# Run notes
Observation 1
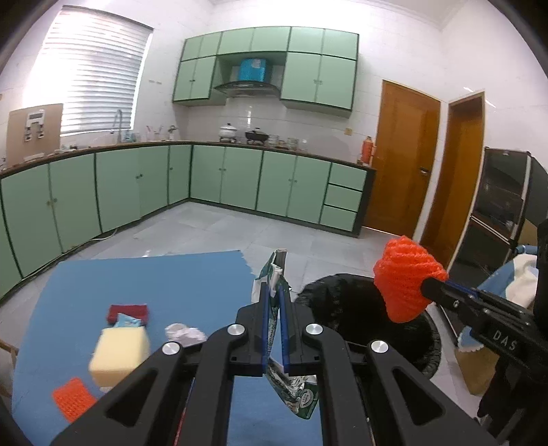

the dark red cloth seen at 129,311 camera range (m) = 0.3
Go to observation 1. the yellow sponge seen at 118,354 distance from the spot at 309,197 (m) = 2.1
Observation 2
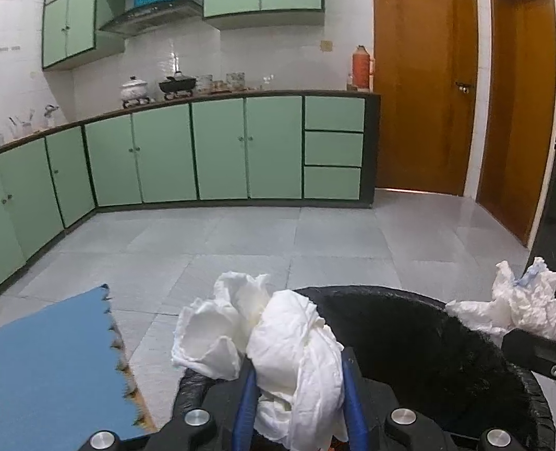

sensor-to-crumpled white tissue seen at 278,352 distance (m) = 0.1
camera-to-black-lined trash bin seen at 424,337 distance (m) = 0.3
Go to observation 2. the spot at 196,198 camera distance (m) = 2.2
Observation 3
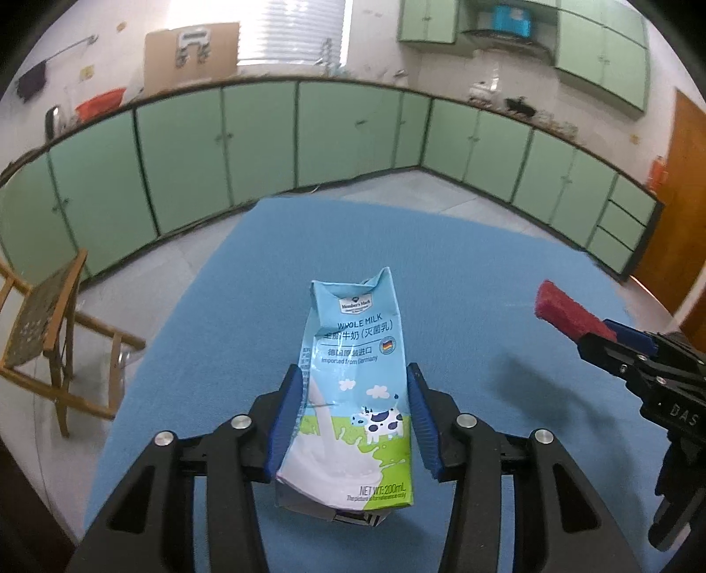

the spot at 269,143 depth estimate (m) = 1.2
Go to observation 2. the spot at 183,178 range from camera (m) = 2.1
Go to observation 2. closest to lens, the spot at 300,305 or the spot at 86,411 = spot at 300,305
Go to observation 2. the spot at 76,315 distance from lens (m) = 0.4
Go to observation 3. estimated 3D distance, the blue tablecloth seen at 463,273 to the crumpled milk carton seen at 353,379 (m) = 0.2
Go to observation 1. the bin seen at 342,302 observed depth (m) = 0.5
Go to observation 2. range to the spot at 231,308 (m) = 0.1
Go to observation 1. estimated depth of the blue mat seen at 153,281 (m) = 0.4
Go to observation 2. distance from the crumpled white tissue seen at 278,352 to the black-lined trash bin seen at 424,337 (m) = 0.3
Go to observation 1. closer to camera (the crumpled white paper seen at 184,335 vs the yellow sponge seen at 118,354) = yellow sponge
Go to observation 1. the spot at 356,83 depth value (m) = 2.0
